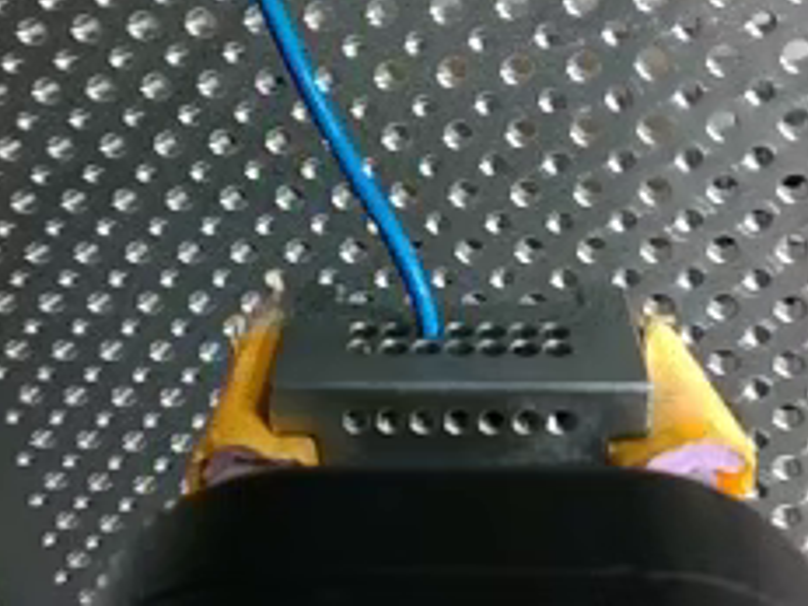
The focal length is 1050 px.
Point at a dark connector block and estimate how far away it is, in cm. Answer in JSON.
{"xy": [459, 362], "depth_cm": 11.5}
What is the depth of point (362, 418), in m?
0.116
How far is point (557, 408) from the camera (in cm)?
11.1
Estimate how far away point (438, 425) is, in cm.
11.3
